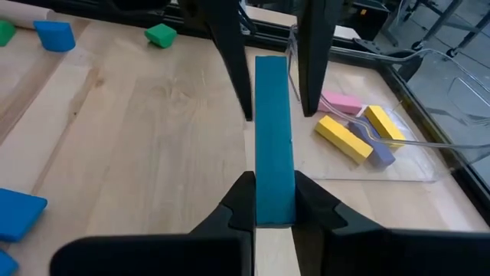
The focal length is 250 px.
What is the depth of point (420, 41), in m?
3.198
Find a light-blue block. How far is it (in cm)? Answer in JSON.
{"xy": [274, 167], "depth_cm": 9.2}
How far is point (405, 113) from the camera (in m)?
0.432
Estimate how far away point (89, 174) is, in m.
0.228
